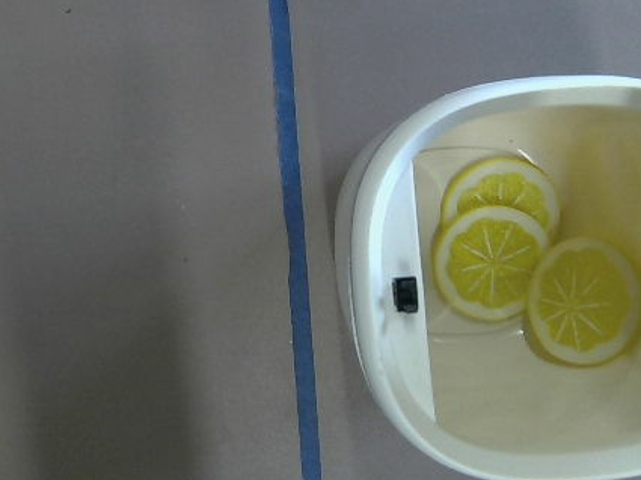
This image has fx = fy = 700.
width across the lemon at (489, 249) (mm): 50
